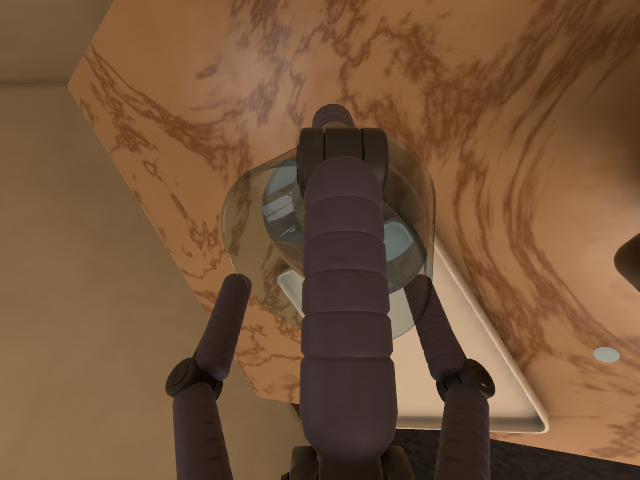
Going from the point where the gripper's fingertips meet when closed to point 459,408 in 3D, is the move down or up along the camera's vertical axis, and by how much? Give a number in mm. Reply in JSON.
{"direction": "down", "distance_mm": 52}

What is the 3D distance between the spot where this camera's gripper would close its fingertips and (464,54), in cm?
29.5

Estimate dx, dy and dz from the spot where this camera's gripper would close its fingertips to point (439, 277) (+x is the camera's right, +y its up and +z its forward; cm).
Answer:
(16.4, -4.9, 29.0)

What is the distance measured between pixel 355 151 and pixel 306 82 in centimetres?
39.5

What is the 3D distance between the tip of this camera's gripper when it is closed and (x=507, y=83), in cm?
29.4

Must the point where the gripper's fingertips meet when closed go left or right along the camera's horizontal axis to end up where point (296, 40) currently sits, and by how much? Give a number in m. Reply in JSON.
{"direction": "left", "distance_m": 0.034}

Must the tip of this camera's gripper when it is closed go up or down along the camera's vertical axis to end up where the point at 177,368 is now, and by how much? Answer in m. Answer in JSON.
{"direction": "down", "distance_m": 0.044}

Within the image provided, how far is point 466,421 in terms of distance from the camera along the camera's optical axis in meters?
0.093

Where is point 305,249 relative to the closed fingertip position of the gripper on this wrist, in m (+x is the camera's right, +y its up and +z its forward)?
(-0.006, 0.002, -0.082)

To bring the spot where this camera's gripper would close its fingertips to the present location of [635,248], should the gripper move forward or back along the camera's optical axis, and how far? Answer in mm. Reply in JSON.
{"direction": "forward", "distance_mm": 64}

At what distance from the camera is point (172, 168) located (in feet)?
1.992

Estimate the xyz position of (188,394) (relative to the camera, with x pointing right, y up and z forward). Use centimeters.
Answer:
(-4.4, -5.2, 10.1)

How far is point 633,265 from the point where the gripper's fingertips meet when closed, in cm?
19.5

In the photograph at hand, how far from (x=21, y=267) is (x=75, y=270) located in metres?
0.182

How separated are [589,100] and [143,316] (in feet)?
6.053

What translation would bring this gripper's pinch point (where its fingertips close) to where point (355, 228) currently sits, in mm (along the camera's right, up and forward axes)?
(1, 5, -85)

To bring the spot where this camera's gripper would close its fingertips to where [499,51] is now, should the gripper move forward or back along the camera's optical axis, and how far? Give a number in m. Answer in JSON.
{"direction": "forward", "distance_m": 0.160}

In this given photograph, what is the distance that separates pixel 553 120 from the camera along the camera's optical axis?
29.4 centimetres

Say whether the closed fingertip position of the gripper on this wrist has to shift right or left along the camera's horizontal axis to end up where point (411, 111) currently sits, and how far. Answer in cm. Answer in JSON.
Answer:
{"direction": "right", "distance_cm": 10.3}

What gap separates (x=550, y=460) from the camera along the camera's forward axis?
144.3 centimetres
